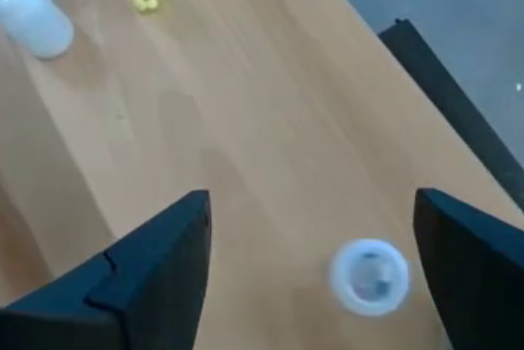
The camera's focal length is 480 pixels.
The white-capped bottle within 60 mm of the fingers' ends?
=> no
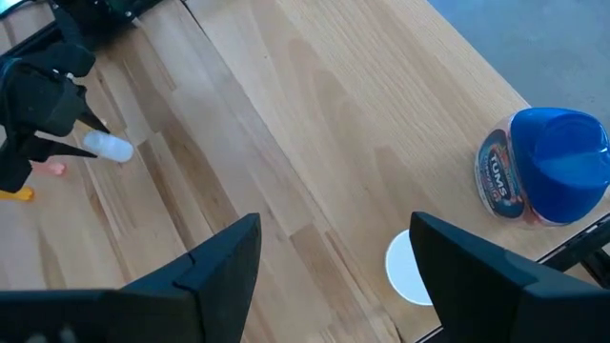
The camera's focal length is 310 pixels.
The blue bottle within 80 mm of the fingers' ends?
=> no
